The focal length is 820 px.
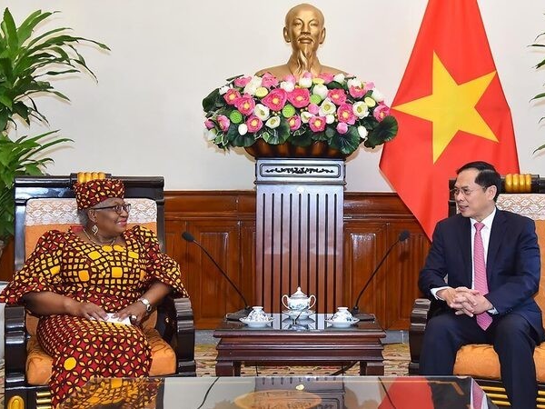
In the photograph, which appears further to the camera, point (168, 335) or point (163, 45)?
point (163, 45)

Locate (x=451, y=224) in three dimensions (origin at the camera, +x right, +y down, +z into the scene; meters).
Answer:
(0.74, 0.08, 3.33)

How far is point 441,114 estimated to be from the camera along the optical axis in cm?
467

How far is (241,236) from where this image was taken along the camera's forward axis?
5.05m

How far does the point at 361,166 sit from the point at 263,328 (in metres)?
2.42

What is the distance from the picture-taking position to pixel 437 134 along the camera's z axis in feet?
15.3

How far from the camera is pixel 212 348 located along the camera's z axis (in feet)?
16.3

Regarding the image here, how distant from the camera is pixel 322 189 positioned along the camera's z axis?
12.3ft

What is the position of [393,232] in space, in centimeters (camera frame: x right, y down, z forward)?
(75, 17, 503)

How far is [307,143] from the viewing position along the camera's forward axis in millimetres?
3553

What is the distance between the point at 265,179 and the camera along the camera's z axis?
12.3 feet

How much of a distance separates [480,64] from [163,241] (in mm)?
2350

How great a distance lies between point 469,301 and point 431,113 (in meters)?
1.87

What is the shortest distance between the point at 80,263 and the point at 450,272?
1451mm

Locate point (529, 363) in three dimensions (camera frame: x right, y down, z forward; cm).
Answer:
(90, 55, 284)

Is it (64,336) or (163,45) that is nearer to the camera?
(64,336)

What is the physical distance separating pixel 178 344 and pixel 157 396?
606mm

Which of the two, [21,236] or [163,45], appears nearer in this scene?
[21,236]

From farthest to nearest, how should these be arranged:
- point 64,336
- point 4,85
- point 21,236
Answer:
point 4,85 > point 21,236 > point 64,336

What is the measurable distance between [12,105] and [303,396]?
8.29ft

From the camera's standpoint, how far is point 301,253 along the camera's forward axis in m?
3.75

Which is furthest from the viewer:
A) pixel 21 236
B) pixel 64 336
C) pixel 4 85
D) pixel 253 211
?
pixel 253 211

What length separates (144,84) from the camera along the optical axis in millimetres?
5158
